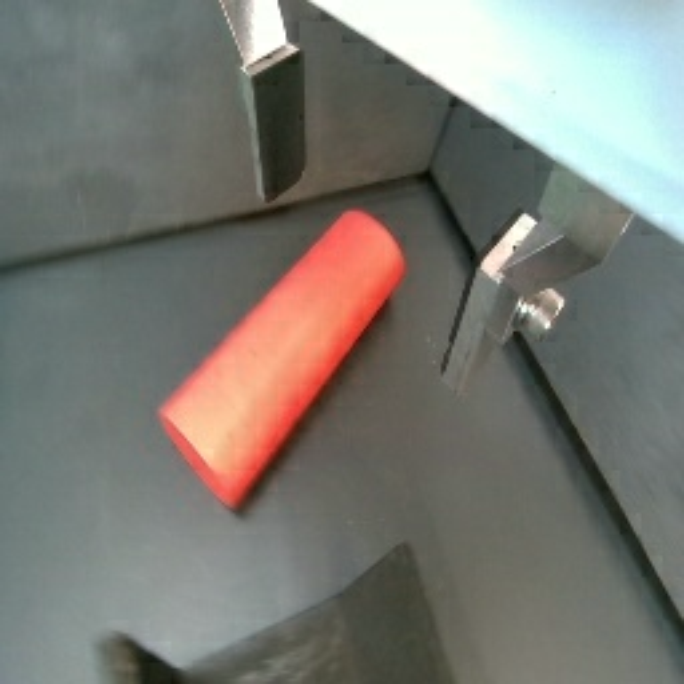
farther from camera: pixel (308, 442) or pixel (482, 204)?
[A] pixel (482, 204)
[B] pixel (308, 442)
[A]
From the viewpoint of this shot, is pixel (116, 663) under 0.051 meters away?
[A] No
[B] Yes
[A]
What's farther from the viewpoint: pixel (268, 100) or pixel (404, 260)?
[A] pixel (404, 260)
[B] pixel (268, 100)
[A]
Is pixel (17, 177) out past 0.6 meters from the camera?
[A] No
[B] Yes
[A]
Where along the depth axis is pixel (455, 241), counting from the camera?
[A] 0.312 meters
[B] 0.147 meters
[A]
